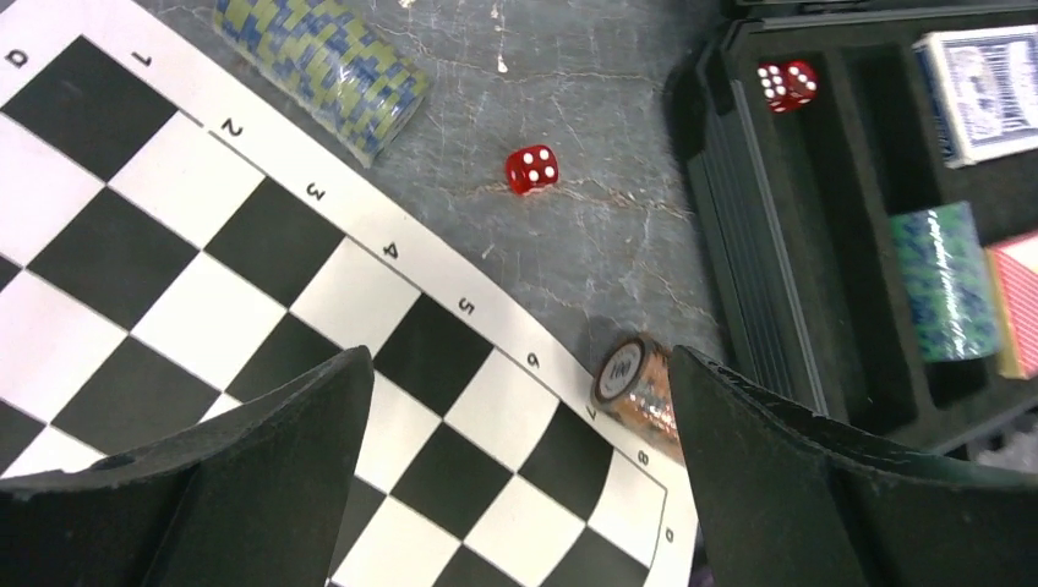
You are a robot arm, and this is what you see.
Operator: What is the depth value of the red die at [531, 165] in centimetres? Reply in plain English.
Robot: I'd estimate 22.1 centimeters.
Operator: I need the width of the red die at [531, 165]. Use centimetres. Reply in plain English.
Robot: Somewhere near 2.2 centimeters.
